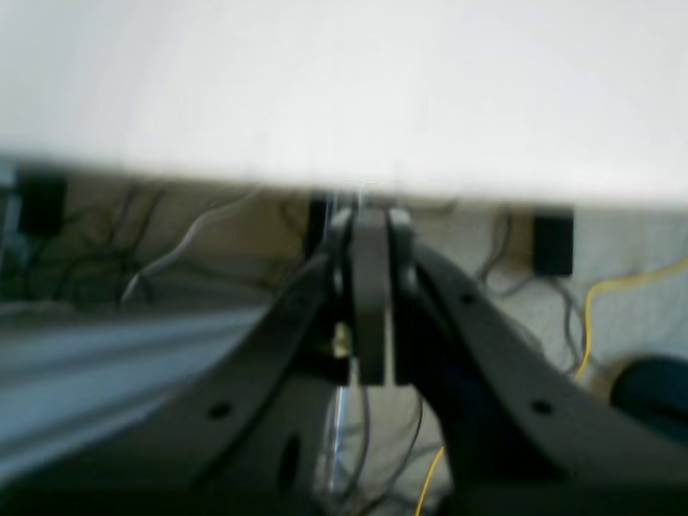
1. What's the depth to the spot at pixel (471, 320) in inches? Just the number.
2.9
2. How far does the spot at pixel (552, 324) lie from the point of view of this shot in inches? Just the number.
34.5
3. What's the distance between the spot at pixel (379, 488) and the spot at pixel (552, 324) in inches? Just the number.
20.6
4. How far is the spot at pixel (355, 490) away from the spot at pixel (41, 24) in inches? Just the number.
37.0
5. Tell me the distance from the camera to the spot at pixel (379, 488). [inches] Just the number.
35.0
